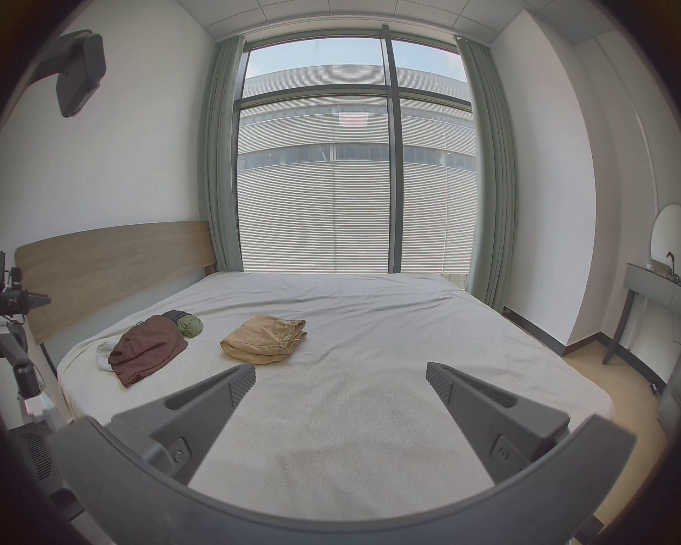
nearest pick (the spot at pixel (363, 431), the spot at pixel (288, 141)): The spot at pixel (363, 431).
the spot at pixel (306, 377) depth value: 0.45 meters.
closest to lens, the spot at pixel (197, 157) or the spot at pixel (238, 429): The spot at pixel (238, 429).
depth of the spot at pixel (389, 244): 1.56 meters.
